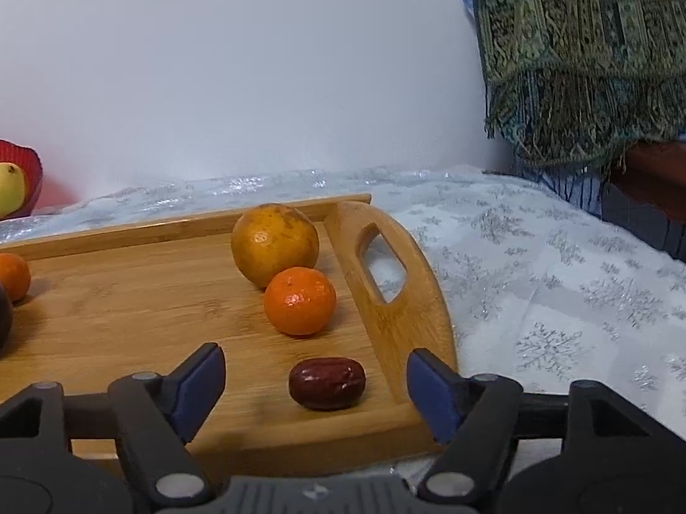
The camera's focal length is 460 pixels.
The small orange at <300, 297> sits 22.3 cm from the camera.
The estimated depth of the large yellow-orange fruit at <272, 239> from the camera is 25.8 cm.
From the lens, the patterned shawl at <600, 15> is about 56.5 cm away.
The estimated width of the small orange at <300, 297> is 3.6 cm.
